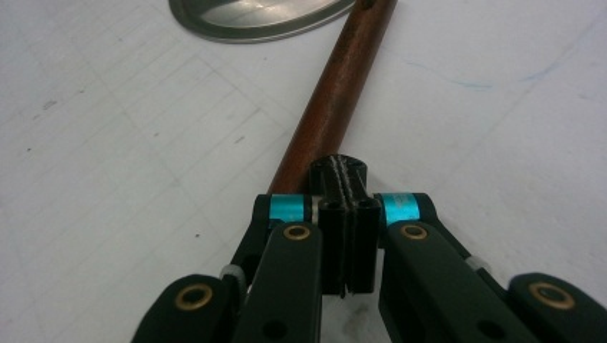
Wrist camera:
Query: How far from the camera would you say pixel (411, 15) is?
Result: 14.6 cm.
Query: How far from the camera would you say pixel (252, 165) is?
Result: 12.7 cm.
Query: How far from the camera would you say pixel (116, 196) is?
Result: 13.6 cm.
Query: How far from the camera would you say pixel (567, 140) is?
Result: 10.4 cm.
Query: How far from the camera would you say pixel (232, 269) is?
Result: 6.7 cm.
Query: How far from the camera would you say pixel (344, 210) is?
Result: 7.2 cm.
